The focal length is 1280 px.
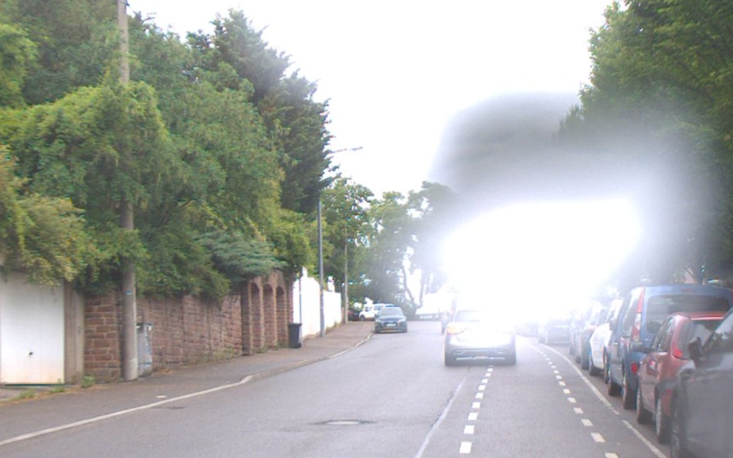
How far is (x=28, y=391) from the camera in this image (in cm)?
2345

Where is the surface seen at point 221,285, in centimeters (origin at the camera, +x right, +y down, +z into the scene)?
(-397, 148, 3509)

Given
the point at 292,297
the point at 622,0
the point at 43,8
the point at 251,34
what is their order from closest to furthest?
1. the point at 622,0
2. the point at 43,8
3. the point at 292,297
4. the point at 251,34

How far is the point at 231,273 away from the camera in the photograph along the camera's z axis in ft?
129

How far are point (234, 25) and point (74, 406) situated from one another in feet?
132

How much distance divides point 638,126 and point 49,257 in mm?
11381

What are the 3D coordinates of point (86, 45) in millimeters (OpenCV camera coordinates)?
(-7473, -4660, 34705)

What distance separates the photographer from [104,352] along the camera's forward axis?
27199 millimetres

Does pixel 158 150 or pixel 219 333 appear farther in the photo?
pixel 219 333

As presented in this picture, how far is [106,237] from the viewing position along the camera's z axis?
88.2 ft

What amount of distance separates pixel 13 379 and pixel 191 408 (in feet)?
21.8

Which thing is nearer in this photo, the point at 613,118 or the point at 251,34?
the point at 613,118

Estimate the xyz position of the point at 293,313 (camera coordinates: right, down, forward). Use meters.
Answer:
(-2.89, 3.19, 50.79)

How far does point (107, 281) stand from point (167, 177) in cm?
276

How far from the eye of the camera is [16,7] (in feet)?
103

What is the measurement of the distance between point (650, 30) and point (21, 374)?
14.6 metres

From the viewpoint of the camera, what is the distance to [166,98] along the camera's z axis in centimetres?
3050

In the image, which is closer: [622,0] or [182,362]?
[622,0]

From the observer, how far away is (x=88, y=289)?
89.0 feet

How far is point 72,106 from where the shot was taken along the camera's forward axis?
27.3 meters

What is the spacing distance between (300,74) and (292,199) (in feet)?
25.6

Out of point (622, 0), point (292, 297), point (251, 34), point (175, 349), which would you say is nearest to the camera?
point (622, 0)

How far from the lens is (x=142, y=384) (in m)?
26.3
